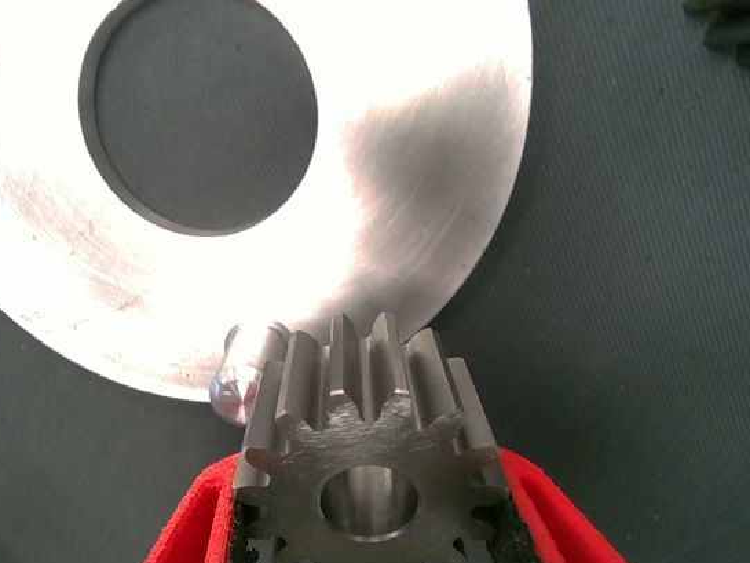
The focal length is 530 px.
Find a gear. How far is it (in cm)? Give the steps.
Location: (344, 450)
Edge pixels: (241, 502), (481, 409)
Span in the image = √((481 - 241)² + (502 - 409)²) = 257 px
Actual span ≈ 3.8 cm
Depth = focal length × actual span / span in the image = 530 × 3.8 / 257 = 7.8 cm
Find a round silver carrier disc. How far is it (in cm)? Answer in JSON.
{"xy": [394, 212], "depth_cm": 11.5}
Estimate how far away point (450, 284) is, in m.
0.121
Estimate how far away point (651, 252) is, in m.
0.122
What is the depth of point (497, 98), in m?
0.106
